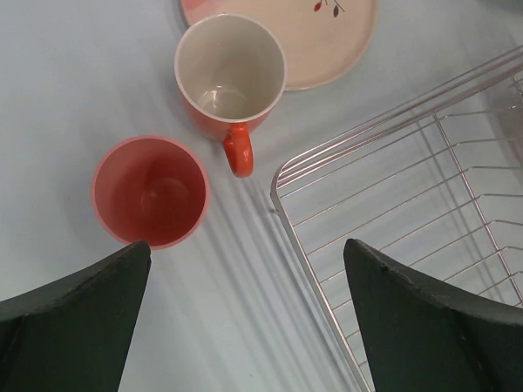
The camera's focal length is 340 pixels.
Is the orange mug located at (x=230, y=60) located more than 1 centimeter to one side of the gripper's pointing line?
A: Yes
B: No
A
Work out the camera-relative left/right, up/down and forward/back move that takes the pink-and-cream plate located at (x=322, y=32) to the spot where the orange mug located at (x=230, y=60) is.
A: right by 9 centimeters, up by 6 centimeters, back by 6 centimeters
B: right by 9 centimeters, down by 6 centimeters, back by 6 centimeters
C: left by 9 centimeters, up by 6 centimeters, back by 6 centimeters
D: left by 9 centimeters, down by 6 centimeters, back by 6 centimeters
D
